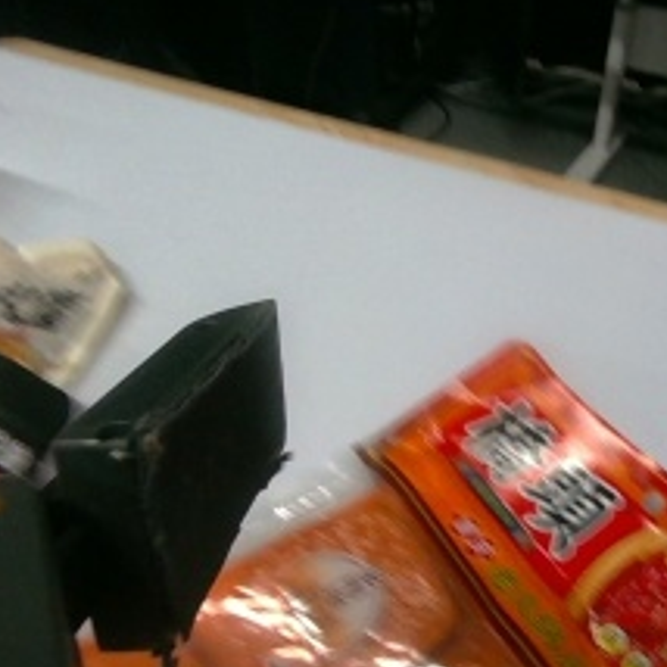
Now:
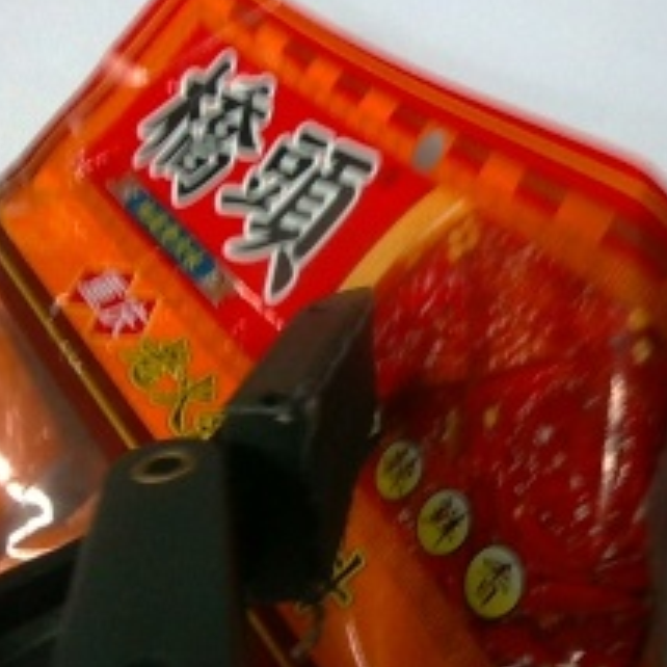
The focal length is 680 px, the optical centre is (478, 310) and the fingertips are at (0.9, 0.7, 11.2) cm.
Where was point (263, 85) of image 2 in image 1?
[546, 427]
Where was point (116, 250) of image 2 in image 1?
[464, 503]
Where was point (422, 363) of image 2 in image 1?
[649, 614]
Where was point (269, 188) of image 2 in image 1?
[551, 490]
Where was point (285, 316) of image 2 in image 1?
[567, 569]
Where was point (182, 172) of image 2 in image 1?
[494, 462]
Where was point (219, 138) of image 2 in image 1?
[518, 449]
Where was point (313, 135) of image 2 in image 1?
[578, 467]
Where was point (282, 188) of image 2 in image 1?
[559, 492]
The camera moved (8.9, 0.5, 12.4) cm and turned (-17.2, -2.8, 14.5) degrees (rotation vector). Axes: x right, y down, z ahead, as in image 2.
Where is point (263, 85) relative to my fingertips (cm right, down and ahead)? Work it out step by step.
Match in image 1: (546, 427)
Lens distortion: small
With the camera's turn undone = (546, 427) rotated by (17.2, 2.8, -14.5) degrees = (581, 198)
Disparity in x = 581 - 263 = 318 px
Pixels from centre = 581 - 478 = 103 px
Depth = (focal length * move right - pixels from centre * move ahead) / disparity = (680 * 8.9 - 103 * 12.4) / 318 = (6052 - 1277.2) / 318 = 4774.8 / 318 = 15.0 cm
Right of the camera = (x - centre x) * depth / focal length = (263 - 478) * 15.0 / 680 = -4.7 cm
Down from the camera = (y - centre y) * depth / focal length = (85 - 310) * 15.0 / 680 = -5.0 cm
Offset = (right, down, depth) - fingertips = (-4.7, -5.0, 15.0) - (0.9, 0.7, 11.2) = (-5.6, -5.7, 3.8) cm
Between the fingers? no
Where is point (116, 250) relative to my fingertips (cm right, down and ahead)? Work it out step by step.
Match in image 1: (464, 503)
Lens distortion: small
With the camera's turn undone = (464, 503) rotated by (17.2, 2.8, -14.5) degrees = (519, 289)
Disparity in x = 519 - 116 = 403 px
Pixels from centre = 519 - 478 = 41 px
Depth = (focal length * move right - pixels from centre * move ahead) / disparity = (680 * 8.9 - 41 * 12.4) / 403 = (6052 - 508.4) / 403 = 5543.6 / 403 = 13.8 cm
Right of the camera = (x - centre x) * depth / focal length = (116 - 478) * 13.8 / 680 = -7.3 cm
Down from the camera = (y - centre y) * depth / focal length = (250 - 310) * 13.8 / 680 = -1.2 cm
Offset = (right, down, depth) - fingertips = (-7.3, -1.2, 13.8) - (0.9, 0.7, 11.2) = (-8.2, -1.9, 2.6) cm
Between the fingers? no
